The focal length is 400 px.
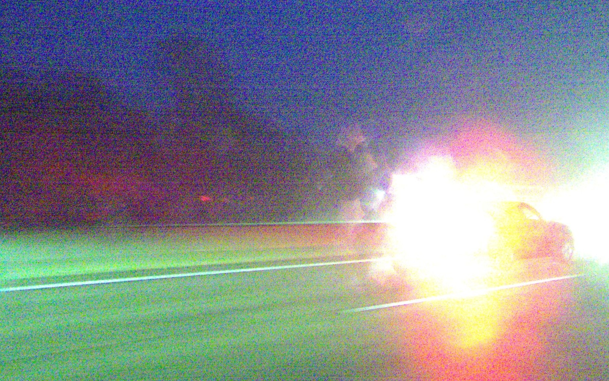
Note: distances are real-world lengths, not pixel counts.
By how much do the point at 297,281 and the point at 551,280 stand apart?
5164mm

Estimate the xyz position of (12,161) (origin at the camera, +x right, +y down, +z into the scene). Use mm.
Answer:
(-22624, -2114, 30451)

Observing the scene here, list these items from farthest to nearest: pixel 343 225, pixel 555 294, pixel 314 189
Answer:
1. pixel 314 189
2. pixel 343 225
3. pixel 555 294

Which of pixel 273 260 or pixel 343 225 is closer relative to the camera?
pixel 273 260

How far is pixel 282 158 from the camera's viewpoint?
46085 mm

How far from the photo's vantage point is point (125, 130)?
3646cm

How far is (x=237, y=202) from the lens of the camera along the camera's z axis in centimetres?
4300

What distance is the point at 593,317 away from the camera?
18.1 feet

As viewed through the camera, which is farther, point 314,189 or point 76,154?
point 314,189

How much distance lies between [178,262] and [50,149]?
3003 centimetres

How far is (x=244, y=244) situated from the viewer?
10.6 metres

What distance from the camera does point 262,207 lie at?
4370 centimetres

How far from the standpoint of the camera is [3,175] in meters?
31.7

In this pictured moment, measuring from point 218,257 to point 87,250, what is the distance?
2.93m

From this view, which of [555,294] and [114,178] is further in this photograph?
[114,178]

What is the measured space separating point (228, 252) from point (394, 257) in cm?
420

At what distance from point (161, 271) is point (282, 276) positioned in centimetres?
254

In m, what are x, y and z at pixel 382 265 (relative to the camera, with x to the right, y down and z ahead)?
(1.82, 1.71, 9.34)

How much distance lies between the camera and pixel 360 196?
51415 millimetres

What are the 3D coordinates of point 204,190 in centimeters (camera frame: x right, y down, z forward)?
(-1009, 3, 4002)

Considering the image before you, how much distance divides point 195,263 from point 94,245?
7.43ft

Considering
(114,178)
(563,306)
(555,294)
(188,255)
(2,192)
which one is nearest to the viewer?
(563,306)

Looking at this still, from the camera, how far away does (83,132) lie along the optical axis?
3846 centimetres
